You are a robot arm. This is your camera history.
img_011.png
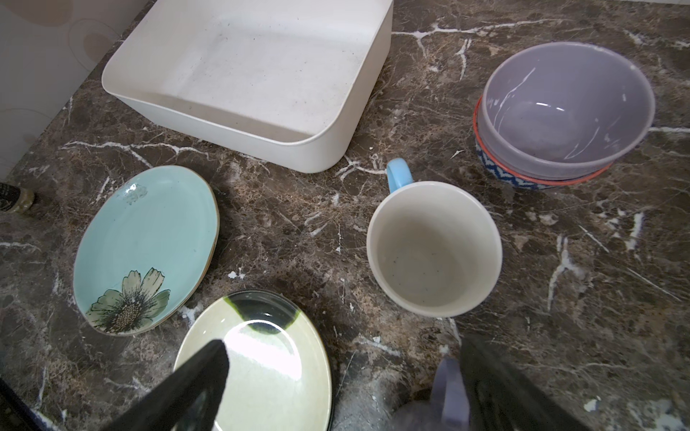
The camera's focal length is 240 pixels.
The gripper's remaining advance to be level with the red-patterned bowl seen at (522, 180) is 0.136 meters.
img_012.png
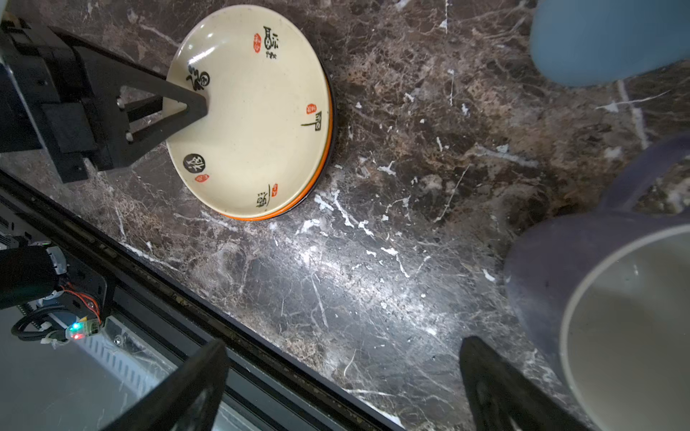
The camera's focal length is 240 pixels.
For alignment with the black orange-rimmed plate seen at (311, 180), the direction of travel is left.
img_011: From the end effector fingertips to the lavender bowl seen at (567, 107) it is 0.289 meters.
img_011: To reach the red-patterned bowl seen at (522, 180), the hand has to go right.
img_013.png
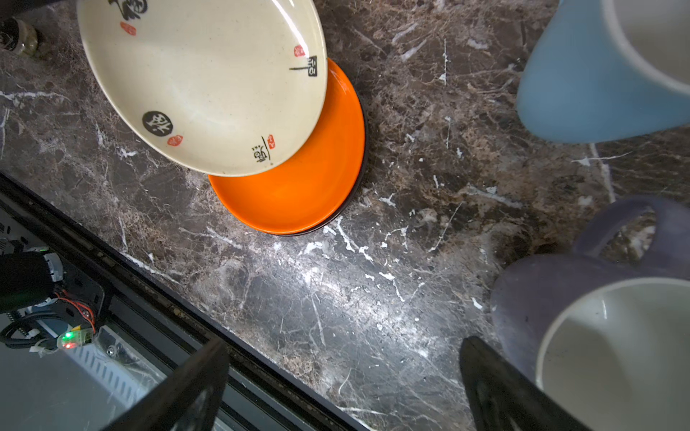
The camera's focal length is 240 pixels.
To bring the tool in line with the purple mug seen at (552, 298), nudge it right.
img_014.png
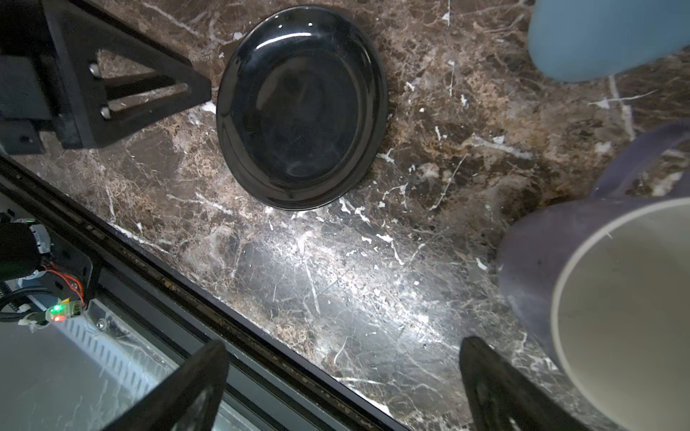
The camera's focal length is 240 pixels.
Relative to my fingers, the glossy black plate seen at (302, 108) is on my left.
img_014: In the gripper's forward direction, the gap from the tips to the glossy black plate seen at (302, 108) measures 0.162 meters.
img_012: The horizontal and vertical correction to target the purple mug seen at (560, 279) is 0.093 meters right and 0.018 meters up.
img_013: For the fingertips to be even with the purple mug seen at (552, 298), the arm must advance 0.026 meters.
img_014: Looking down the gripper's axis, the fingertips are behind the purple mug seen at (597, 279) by 0.063 meters.
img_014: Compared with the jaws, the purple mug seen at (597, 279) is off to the right.
